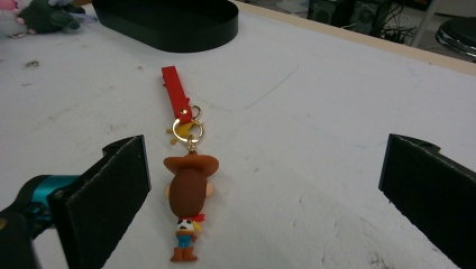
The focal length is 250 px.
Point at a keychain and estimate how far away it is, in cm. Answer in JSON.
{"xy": [192, 167], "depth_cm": 17.4}
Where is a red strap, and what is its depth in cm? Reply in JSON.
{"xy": [179, 100], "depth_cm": 24.8}
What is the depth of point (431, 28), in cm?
153.2
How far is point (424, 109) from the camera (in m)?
0.25
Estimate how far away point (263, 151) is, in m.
0.21
